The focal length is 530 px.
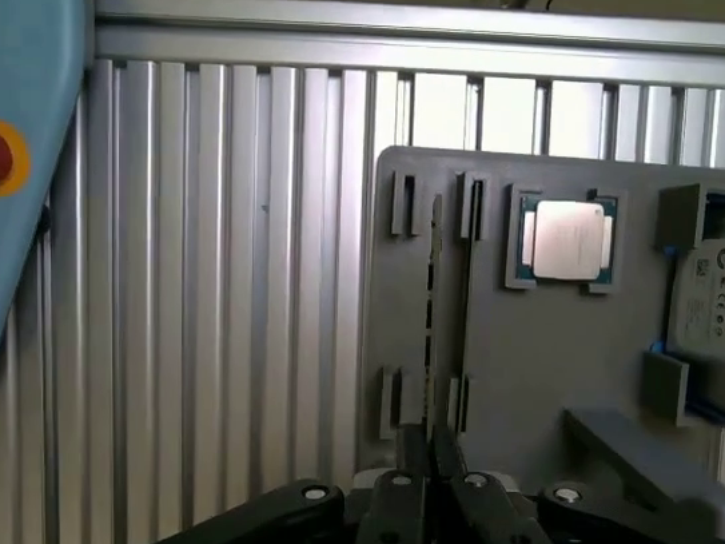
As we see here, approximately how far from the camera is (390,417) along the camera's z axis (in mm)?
294

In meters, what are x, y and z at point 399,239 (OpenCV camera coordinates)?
(0.021, -0.018, 0.298)

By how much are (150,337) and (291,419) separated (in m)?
0.094

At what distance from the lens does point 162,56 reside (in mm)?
300

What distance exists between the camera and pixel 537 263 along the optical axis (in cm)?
28.3

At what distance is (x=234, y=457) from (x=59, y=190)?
0.183 metres

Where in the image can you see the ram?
[430,322]

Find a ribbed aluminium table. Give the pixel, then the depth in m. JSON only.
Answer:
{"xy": [223, 297], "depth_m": 0.307}

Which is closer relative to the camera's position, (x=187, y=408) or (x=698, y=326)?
(x=698, y=326)

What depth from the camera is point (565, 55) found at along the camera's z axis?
30.0 centimetres

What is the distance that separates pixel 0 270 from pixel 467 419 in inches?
9.91

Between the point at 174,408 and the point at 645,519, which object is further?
the point at 174,408

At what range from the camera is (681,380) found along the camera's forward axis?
26.1 centimetres

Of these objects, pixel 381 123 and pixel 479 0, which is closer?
pixel 381 123

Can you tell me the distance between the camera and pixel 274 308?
305 mm

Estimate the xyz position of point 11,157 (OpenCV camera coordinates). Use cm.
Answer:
(-16.8, -5.5, 25.7)

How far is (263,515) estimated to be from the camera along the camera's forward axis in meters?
0.092

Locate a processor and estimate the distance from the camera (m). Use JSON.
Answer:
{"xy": [568, 238], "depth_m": 0.282}

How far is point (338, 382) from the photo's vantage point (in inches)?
12.05

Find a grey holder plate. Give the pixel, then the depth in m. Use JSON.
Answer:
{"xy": [557, 377], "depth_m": 0.299}

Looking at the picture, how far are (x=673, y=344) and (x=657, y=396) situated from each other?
1.21 inches
